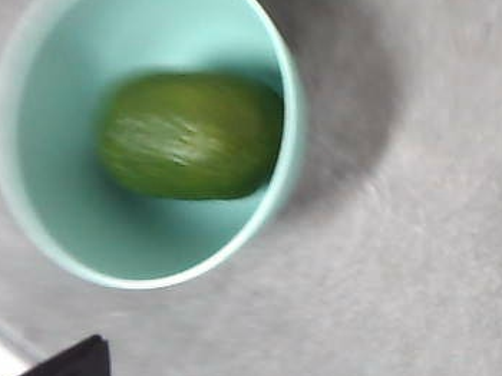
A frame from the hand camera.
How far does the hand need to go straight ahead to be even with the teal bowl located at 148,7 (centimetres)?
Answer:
Approximately 16.1 cm.
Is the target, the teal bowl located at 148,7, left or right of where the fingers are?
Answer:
Left, judging by the image.
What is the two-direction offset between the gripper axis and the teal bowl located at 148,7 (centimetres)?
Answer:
Move the gripper 7.8 cm to the left and 5.0 cm up.
